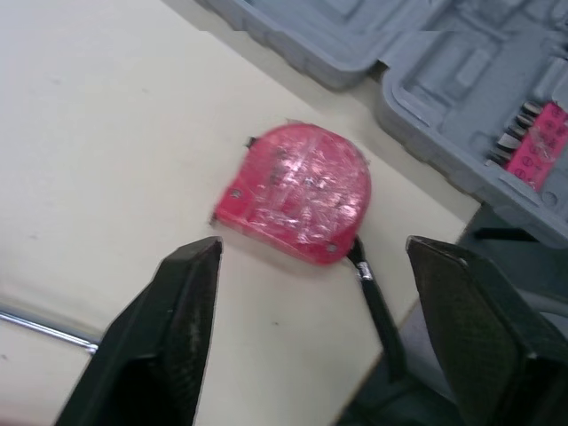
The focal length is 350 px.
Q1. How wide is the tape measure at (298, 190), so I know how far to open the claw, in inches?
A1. Approx. 2.2 in

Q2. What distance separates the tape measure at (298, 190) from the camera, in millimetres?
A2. Approx. 144 mm

